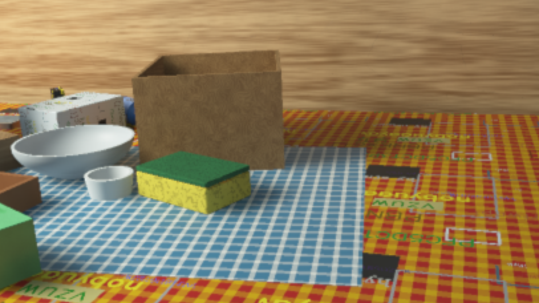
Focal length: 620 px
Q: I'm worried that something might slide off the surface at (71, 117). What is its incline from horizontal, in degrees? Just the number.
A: 89
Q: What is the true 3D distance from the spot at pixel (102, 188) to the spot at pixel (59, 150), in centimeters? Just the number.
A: 18.9
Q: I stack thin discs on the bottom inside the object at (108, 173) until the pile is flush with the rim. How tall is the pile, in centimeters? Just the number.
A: 1.9
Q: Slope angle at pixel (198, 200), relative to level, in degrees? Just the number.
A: 90
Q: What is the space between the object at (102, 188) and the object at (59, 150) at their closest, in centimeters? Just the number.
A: 1.2
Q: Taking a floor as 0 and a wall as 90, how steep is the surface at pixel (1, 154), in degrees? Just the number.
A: 90
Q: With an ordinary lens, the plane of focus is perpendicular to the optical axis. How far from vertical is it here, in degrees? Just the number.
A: 16
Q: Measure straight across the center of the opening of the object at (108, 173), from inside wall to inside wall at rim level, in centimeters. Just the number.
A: 4.8
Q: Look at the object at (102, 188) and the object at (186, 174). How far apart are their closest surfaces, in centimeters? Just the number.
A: 0.9
